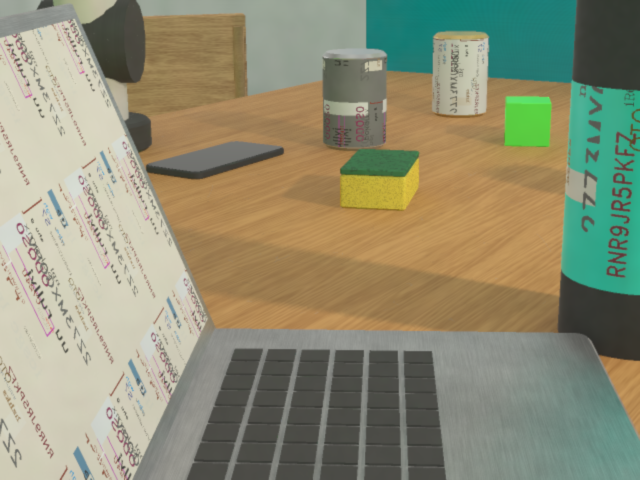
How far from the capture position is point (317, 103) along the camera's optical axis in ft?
5.029

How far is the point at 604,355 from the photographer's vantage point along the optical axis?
0.600 m

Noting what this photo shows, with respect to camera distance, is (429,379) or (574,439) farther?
(429,379)

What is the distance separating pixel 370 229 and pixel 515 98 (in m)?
0.432

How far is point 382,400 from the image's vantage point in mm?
516

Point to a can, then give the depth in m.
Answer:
(354, 99), 1.166 m

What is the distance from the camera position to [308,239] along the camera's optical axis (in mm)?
840

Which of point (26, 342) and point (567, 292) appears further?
point (567, 292)

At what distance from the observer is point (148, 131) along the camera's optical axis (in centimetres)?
120.1

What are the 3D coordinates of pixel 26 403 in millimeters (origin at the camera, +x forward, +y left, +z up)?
(364, 104, -58)

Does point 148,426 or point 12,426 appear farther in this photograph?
point 148,426

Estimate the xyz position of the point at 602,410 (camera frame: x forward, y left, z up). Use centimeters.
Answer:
(50.5, -13.8, -8.3)

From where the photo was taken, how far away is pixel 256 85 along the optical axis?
3.852 m

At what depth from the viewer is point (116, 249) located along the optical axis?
0.502 metres

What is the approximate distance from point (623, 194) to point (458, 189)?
0.432 m

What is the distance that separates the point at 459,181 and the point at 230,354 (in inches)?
20.06

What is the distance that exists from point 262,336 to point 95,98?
16.6cm

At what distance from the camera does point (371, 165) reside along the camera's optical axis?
93.4cm
